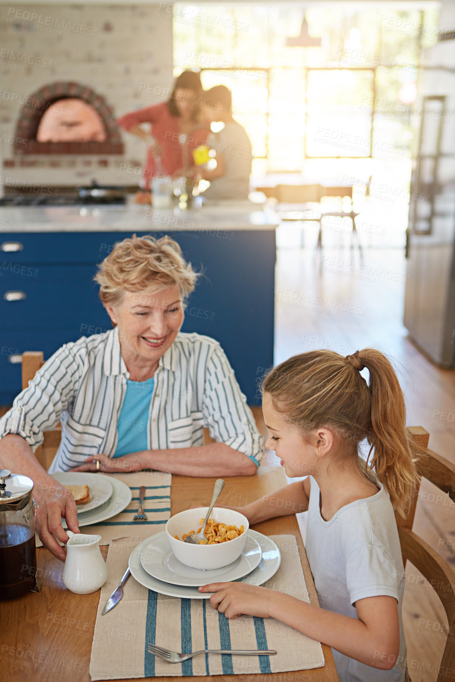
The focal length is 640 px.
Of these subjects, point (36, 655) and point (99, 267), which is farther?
point (99, 267)

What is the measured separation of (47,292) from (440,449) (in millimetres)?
2010

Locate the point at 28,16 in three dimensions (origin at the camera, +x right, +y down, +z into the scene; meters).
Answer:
(-1.89, -3.10, 6.06)

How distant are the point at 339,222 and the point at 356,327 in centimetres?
394

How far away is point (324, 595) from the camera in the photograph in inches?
42.5

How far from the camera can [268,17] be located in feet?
26.8

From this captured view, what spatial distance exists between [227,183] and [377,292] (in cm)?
246

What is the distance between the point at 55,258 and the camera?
10.2ft

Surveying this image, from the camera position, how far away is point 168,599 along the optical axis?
90cm

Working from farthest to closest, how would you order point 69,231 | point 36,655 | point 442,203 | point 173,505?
point 442,203 → point 69,231 → point 173,505 → point 36,655

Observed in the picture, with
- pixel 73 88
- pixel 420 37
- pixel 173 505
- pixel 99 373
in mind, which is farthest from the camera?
pixel 420 37

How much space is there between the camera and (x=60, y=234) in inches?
121

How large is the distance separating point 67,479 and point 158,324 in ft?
1.33

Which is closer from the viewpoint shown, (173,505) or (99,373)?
(173,505)

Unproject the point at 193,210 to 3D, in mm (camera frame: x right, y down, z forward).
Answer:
(-186, -720, 3508)

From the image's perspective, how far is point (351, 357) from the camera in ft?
3.50

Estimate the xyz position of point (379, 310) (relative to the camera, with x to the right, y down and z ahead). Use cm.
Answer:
(125, -25, 527)

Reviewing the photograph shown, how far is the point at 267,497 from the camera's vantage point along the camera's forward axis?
45.7 inches

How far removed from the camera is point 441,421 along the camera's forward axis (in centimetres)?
325

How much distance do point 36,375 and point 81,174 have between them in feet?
17.6

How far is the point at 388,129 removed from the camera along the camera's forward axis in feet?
28.7

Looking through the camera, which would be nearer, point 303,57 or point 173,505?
point 173,505

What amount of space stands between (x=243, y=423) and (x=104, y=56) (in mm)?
5700
